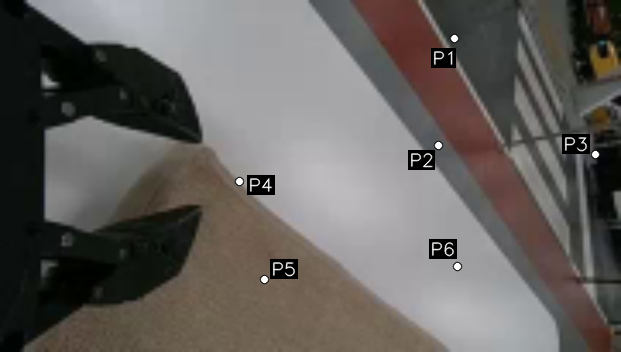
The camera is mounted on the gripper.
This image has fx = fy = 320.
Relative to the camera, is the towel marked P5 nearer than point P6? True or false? true
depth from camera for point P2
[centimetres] 234 cm
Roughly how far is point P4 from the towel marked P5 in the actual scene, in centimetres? 9 cm
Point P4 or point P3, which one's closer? point P4
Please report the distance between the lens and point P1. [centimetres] 297 cm
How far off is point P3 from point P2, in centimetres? 707 cm
